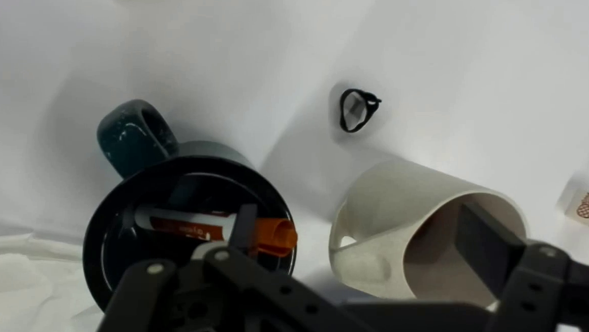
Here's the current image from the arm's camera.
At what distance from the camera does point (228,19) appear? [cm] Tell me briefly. I'd estimate 25.1 centimeters.
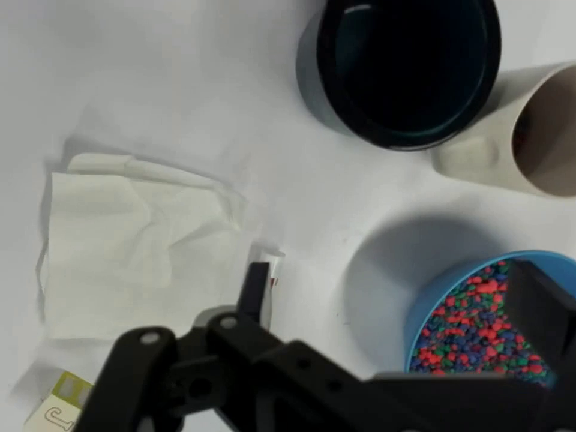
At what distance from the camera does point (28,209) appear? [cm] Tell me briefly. I'd estimate 30.3 centimeters.
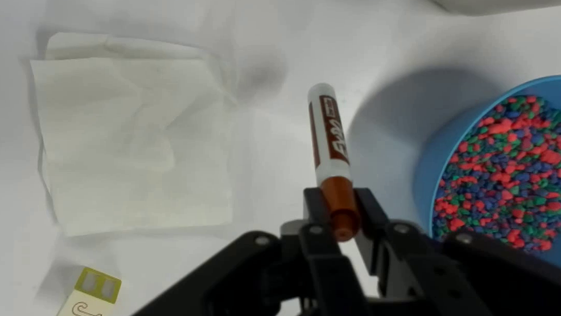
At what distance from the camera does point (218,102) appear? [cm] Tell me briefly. I'd estimate 26.1 centimeters.
